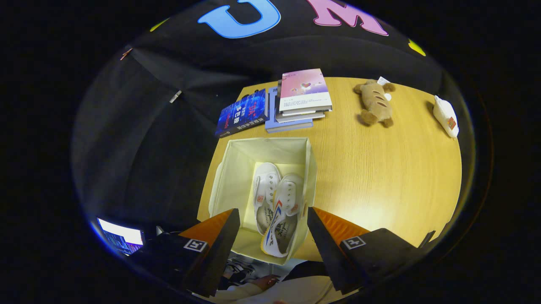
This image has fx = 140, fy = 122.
Depth reading at the spot at (393,142)?
Options: 0.32 metres | 1.10 metres | 0.59 metres | 2.04 metres
Answer:
0.32 metres
Please tell me the depth of the spot at (364,224) as seen from the camera.
Options: 0.18 metres | 0.11 metres | 0.28 metres | 0.44 metres
Answer:
0.28 metres
The spot at (344,157) — depth?
Options: 0.19 metres | 0.74 metres | 0.38 metres
Answer:
0.38 metres
i need the depth for the spot at (249,111)
Options: 0.32 metres | 0.51 metres
Answer:
0.51 metres
What's the camera's distance to the spot at (293,58)?
Options: 0.93 metres | 0.50 metres
Answer:
0.50 metres
